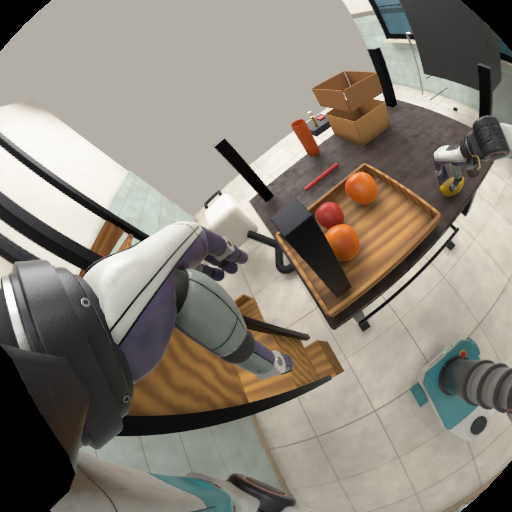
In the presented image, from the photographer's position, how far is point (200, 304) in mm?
78

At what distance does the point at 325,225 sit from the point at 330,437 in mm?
1254

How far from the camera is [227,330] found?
86 millimetres

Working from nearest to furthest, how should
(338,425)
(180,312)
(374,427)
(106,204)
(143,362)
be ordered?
1. (143,362)
2. (180,312)
3. (374,427)
4. (338,425)
5. (106,204)

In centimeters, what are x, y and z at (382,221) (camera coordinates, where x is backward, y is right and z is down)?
(-42.9, 32.4, -8.8)

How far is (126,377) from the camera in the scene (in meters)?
0.04

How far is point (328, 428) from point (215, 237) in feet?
4.42

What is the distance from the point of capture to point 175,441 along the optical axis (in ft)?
1.93

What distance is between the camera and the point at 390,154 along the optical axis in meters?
0.51

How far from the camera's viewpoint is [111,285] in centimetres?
5.0

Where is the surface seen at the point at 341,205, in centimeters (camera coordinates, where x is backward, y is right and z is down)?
(-52.3, 24.8, -14.6)

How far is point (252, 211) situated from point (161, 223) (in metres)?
0.99

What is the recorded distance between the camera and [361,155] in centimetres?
58.5

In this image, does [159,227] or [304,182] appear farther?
[159,227]

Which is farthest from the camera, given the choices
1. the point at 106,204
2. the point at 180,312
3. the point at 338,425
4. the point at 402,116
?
the point at 106,204

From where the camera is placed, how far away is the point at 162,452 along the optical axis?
0.49 meters

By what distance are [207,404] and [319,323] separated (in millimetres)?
1168

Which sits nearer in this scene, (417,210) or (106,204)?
(417,210)

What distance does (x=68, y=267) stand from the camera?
2.431 ft

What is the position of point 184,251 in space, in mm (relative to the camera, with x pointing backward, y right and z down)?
(-93, -35, -2)

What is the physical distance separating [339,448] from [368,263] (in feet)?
3.96

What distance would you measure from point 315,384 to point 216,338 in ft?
1.44
